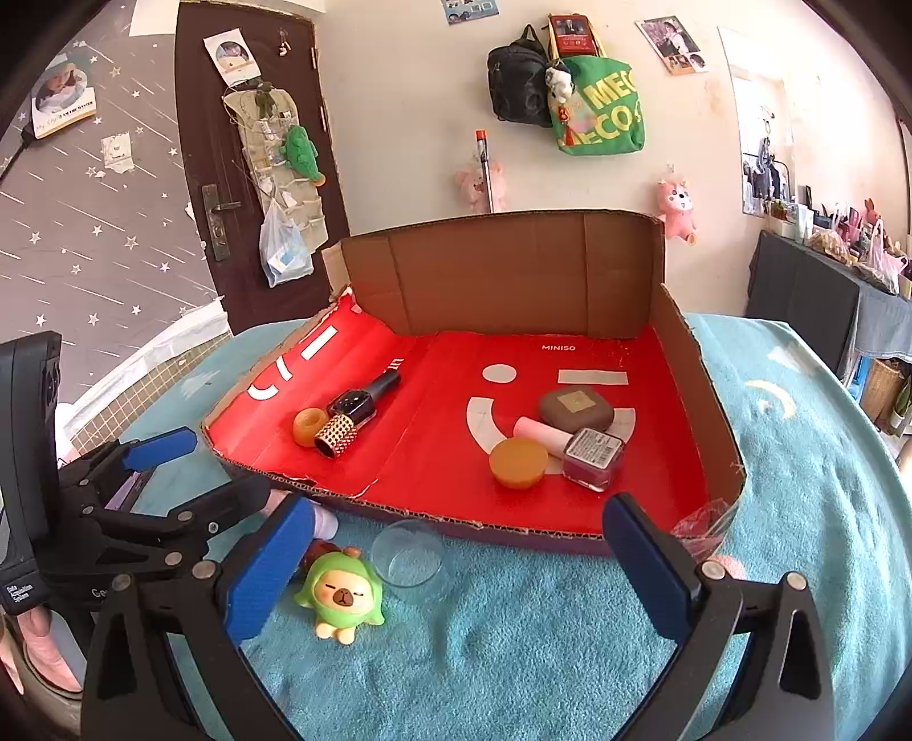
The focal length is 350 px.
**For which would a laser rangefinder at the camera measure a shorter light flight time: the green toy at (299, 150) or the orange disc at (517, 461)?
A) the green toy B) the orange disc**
B

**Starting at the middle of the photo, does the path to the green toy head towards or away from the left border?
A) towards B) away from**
A

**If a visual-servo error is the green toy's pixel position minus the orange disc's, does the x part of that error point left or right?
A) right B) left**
B

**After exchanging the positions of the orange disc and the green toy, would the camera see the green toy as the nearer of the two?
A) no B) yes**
B

